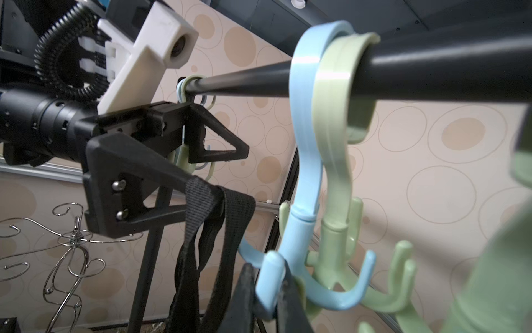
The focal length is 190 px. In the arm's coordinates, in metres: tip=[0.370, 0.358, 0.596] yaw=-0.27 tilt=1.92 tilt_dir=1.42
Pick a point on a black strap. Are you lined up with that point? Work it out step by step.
Black strap: at (198, 212)
Where the gripper would land if lowered straight down: (266, 271)
Gap right in the picture ≈ -0.048 m
Gap up in the picture ≈ 0.023 m
Picture right, in the arm's axes = (cos(yaw), sin(yaw)) = (cos(-0.27), sin(-0.27)) = (0.964, -0.267)
Picture up, in the arm's axes = (-sin(yaw), cos(yaw)) = (0.267, 0.964)
Move = gap right × picture right + gap up × picture up = -0.048 × (0.964, -0.267) + 0.023 × (0.267, 0.964) = (-0.040, 0.035) m
Target = tip + move = (0.370, 0.358) + (-0.040, 0.035) = (0.330, 0.393) m
Length of the move = √((-0.040)² + 0.035²) = 0.053 m
Lined up (within 0.02 m)? 0.053 ≥ 0.02, so no
